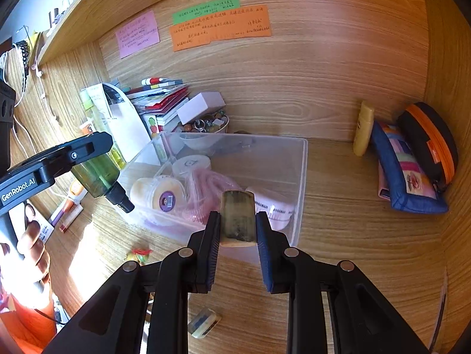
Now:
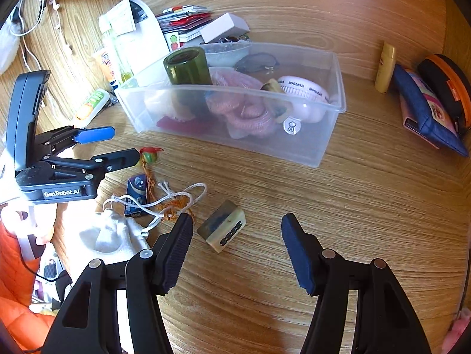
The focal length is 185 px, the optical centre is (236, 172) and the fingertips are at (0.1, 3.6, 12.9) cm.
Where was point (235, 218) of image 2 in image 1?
[211, 320]
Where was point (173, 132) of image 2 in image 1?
[159, 232]
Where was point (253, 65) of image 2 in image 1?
[230, 143]
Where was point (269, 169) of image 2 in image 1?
[240, 272]
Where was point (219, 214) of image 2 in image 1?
[199, 316]
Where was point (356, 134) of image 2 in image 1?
[325, 224]
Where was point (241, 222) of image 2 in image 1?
[216, 320]
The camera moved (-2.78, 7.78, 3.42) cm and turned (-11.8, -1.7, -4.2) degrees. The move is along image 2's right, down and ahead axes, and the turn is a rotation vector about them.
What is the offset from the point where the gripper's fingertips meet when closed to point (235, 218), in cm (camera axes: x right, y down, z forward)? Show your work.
In image 1: (211, 320)
Lens distortion: too large to triangulate
Depth ~ 12.7 cm
Right of the camera = (x - centre x) * depth / focal length = (235 - 236) * 12.7 / 185 = -0.1 cm
Down from the camera = (y - centre y) * depth / focal length = (218 - 172) * 12.7 / 185 = 3.2 cm
Offset = (right, down, depth) - fingertips = (-0.1, 3.2, 12.7) - (0.1, 3.6, 12.9) = (-0.2, -0.4, -0.2) cm
If I closed now, would that point be between the fingertips? yes
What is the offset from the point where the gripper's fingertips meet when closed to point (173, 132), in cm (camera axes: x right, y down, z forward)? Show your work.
In image 1: (159, 232)
Lens distortion: too large to triangulate
Depth ~ 22.1 cm
Right of the camera ~ -7.9 cm
Down from the camera ~ -5.0 cm
Offset = (right, down, depth) - fingertips = (-7.9, -5.0, 22.1) - (0.1, 3.6, 12.9) = (-8.0, -8.6, 9.2) cm
If I closed now, would that point be between the fingertips? no
